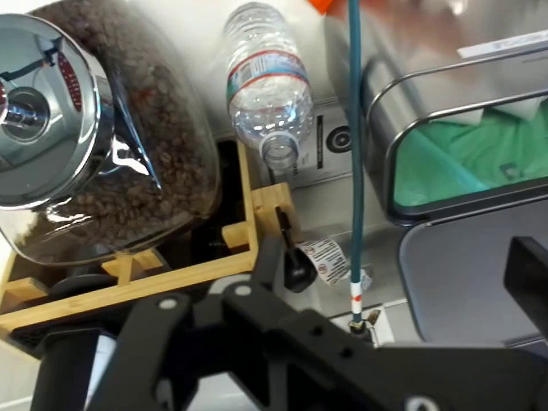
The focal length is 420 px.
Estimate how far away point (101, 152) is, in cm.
28.0
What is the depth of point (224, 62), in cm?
43.9
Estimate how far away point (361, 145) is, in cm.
34.5
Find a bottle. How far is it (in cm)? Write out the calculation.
Position in the image: (269, 95)
Endpoints: (227, 94), (307, 80)
Span in the image = √((307 - 227)² + (94 - 80)²) = 81 px
Real span ≈ 6.7 cm
Depth = focal length × real span / span in the image = 420 × 6.7 / 81 = 34.7 cm
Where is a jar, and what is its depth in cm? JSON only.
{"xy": [81, 154], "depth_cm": 27.1}
